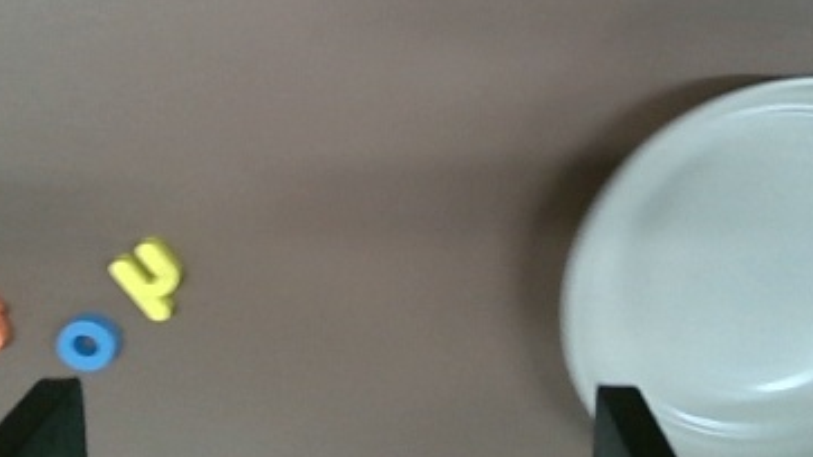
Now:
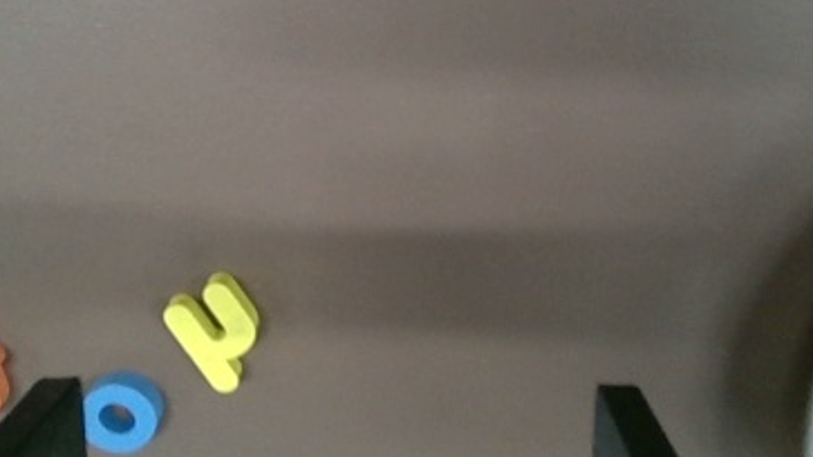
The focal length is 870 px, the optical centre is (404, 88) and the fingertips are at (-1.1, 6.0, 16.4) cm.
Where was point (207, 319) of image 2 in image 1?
[141, 270]
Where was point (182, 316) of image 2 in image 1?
[124, 269]
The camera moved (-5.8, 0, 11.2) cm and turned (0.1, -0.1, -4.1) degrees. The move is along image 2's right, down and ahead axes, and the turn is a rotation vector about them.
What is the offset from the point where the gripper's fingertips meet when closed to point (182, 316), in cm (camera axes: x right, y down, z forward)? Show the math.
Same point in image 1: (124, 269)
Lens distortion: small
Without the rotation = (124, 269) rotated by (-0.1, 0.1, 4.1) degrees = (113, 250)
Disparity in x = 113 - 182 = -69 px
Pixels from centre = 113 - 404 = -291 px
Depth = (focal length * move right - pixels from centre * move ahead) / disparity = (870 * (-5.8) - (-291) * 11.2) / (-69) = (-5046 - (-3259.2)) / (-69) = -1786.8 / (-69) = 25.9 cm
Right of the camera = (x - centre x) * depth / focal length = (182 - 404) * 25.9 / 870 = -6.6 cm
Down from the camera = (y - centre y) * depth / focal length = (316 - 88) * 25.9 / 870 = 6.8 cm
Offset = (right, down, depth) - fingertips = (-6.6, 6.8, 25.9) - (-1.1, 6.0, 16.4) = (-5.5, 0.8, 9.5) cm
Between the fingers? no
